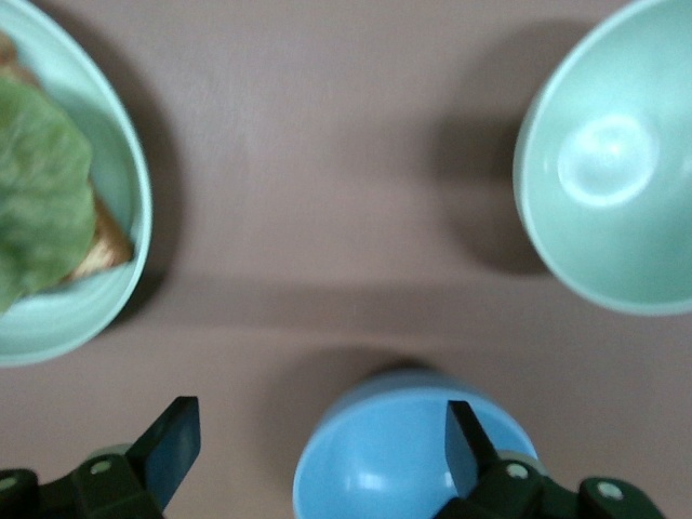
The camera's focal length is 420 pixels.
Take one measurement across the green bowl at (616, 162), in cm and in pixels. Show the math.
True span ≈ 11.9 cm
Opposite edges: (602, 23), (602, 306)
Apparent span = 306 - 23 = 283 px
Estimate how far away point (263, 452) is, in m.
0.287
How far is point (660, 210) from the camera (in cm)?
21.9
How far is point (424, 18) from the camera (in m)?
0.206
